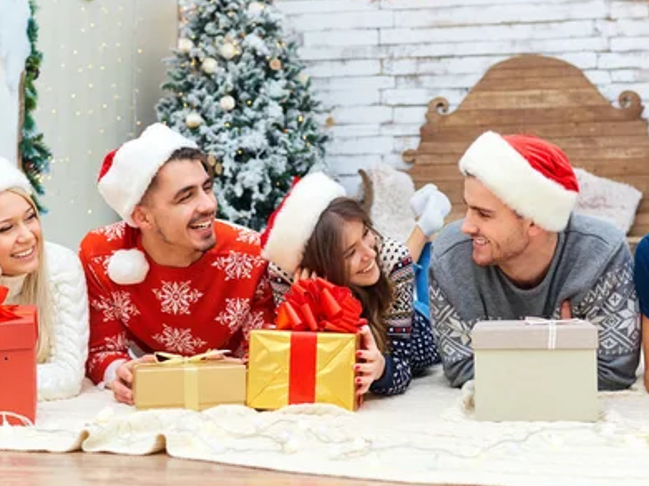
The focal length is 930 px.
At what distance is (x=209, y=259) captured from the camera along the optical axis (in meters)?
2.51

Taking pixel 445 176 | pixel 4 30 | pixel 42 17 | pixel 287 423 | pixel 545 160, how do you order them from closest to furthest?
pixel 287 423 → pixel 545 160 → pixel 4 30 → pixel 42 17 → pixel 445 176

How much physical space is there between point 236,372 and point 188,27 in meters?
3.82

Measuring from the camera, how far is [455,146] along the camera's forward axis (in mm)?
5695

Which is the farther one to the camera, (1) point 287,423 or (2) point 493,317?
(2) point 493,317

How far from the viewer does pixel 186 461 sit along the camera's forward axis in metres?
1.64

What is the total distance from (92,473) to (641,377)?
1658mm

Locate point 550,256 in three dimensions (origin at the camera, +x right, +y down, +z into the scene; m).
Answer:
(0.56, 0.03, 2.30)

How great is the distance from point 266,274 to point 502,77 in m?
3.54

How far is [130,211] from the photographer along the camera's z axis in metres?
2.48

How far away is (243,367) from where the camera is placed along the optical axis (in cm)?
209

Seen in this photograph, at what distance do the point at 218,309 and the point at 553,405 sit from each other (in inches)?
39.1

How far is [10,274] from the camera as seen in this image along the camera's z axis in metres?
2.28

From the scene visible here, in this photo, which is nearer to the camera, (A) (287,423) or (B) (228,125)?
(A) (287,423)

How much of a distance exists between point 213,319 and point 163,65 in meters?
3.97

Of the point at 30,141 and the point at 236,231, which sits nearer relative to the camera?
the point at 236,231

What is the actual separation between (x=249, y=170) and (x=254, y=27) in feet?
2.88

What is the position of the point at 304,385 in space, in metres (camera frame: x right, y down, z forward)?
(-0.04, 0.31, 2.03)

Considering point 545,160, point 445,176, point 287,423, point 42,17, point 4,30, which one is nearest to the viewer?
point 287,423

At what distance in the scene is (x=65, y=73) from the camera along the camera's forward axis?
5063 mm

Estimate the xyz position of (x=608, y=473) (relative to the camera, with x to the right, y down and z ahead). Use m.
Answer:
(0.45, 0.36, 1.47)

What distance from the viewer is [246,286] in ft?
8.33

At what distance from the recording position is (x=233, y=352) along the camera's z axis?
2624 millimetres
